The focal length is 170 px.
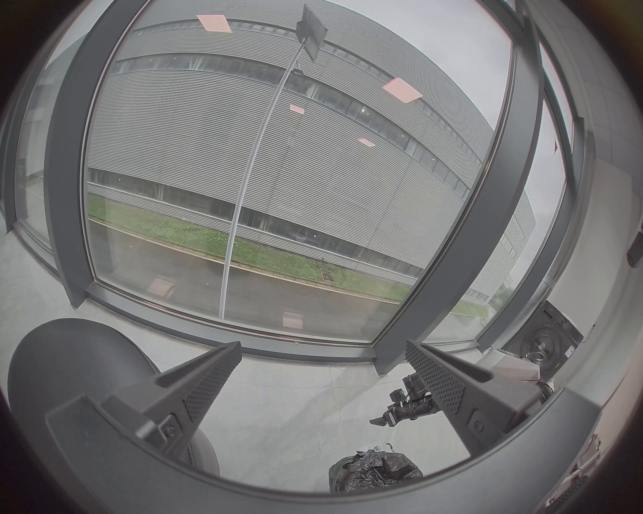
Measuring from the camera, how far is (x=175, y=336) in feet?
1.636

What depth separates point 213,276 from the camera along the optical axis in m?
0.520

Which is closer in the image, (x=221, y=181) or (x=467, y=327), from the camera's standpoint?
(x=221, y=181)

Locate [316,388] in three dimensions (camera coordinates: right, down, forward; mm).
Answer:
(-20, 531, 594)

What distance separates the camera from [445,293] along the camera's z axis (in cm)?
55.4

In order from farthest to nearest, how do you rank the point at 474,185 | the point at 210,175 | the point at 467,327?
the point at 467,327 → the point at 474,185 → the point at 210,175

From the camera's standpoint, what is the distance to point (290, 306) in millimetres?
633

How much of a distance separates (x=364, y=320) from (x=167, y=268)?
81.1 cm

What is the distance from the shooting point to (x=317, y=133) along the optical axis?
14.80 inches

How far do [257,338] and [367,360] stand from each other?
1.804 ft

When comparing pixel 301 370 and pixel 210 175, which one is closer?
pixel 210 175

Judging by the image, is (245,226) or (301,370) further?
(301,370)

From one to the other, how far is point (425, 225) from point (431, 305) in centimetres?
30.8

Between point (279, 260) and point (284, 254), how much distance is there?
0.023 meters

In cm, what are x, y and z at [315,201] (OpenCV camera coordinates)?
(-1.6, -15.2, 46.1)

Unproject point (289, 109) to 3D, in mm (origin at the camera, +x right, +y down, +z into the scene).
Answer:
(-77, -357, 336)

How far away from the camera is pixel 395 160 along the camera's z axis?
0.433 m

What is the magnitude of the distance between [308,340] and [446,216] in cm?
76.5

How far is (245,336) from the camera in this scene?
2.051 ft

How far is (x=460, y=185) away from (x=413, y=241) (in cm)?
28.3

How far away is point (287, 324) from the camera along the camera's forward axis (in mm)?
677

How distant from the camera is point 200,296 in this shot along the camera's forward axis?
21.41 inches

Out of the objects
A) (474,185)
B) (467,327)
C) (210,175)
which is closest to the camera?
(210,175)
